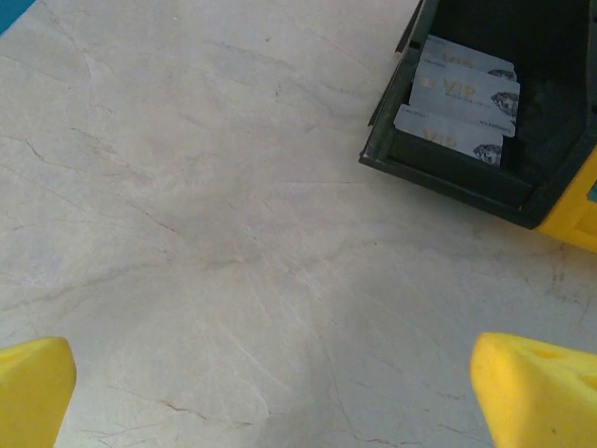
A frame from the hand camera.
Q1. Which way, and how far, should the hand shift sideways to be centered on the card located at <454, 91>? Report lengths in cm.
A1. For the card located at <454, 91>: 14.9 centimetres right.

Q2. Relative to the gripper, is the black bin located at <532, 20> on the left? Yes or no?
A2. No.

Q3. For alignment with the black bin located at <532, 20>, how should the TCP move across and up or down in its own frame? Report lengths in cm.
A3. Go 20.7 centimetres right and 6.8 centimetres up.

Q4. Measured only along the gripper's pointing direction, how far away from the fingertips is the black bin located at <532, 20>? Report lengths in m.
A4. 0.270 metres ahead.

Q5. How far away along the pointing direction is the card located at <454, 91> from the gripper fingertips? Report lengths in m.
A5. 0.257 metres from the fingertips.

